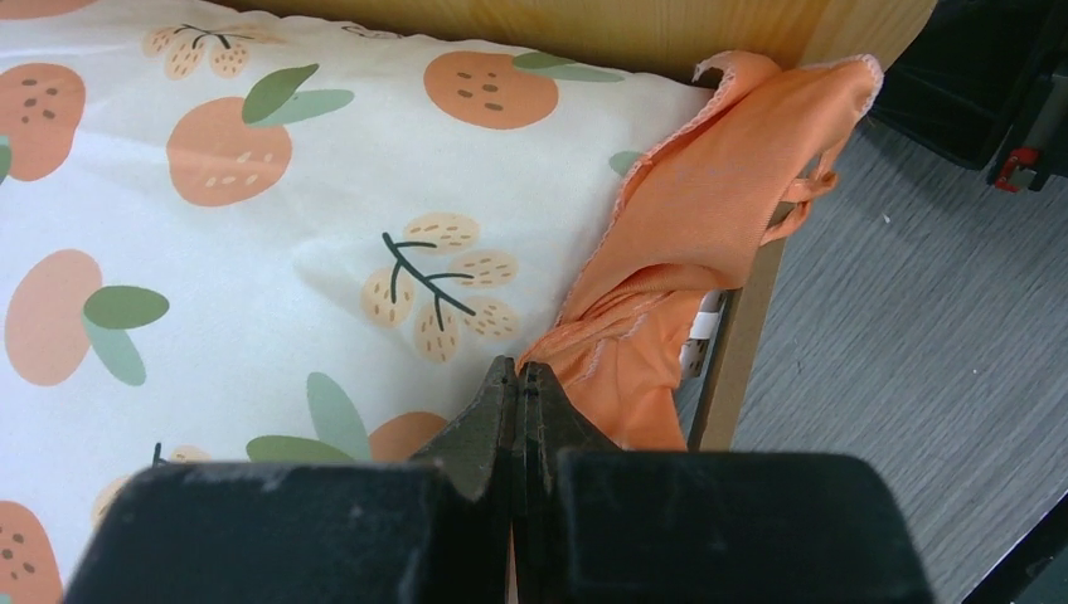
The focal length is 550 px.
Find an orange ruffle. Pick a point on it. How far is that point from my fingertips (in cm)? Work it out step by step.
Where the fingertips would meet: pixel (522, 370), depth ≈ 14.9 cm
Orange ruffle: pixel (705, 189), depth ≈ 13.7 cm
Ahead = object depth - fingertip depth = 13.7 - 14.9 = -1.2 cm
Right of the fingertips ≈ 4.6 cm
Down from the fingertips ≈ -4.7 cm
Distance = sqrt(ahead^2 + right^2 + down^2) = sqrt((-1.2)^2 + 4.6^2 + (-4.7)^2) = 6.7 cm
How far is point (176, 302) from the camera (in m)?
0.138
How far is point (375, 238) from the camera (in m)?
0.136
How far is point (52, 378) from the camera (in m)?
0.143
